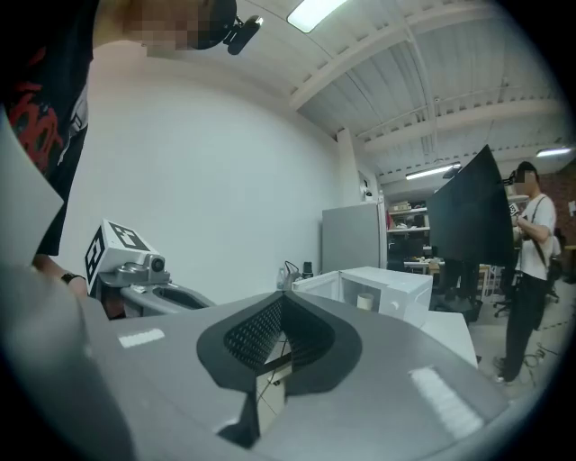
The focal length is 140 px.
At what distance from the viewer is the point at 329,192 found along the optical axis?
1.58 meters

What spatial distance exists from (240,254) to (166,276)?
2.565 ft

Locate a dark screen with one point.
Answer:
(467, 225)

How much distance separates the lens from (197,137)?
2.488ft

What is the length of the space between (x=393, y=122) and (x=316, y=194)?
1.80m

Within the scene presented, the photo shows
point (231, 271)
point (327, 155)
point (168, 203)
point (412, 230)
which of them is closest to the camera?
point (168, 203)

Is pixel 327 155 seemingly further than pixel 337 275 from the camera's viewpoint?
Yes

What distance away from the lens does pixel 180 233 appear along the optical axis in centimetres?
68.8

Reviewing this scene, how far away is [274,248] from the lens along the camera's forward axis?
1.06 meters

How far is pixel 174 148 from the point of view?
668 millimetres

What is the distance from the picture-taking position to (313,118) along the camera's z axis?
5.411ft

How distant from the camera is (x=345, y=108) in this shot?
1.41 m

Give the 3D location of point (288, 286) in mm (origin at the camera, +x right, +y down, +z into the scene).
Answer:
(9, 454, 971)

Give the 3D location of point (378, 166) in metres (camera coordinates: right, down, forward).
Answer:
(2.180, -1.444, 2.738)

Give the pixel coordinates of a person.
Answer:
(531,262)

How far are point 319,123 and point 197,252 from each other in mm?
2249

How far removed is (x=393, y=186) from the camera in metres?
3.11

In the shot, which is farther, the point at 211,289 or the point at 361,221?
the point at 361,221

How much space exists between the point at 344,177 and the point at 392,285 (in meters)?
1.66
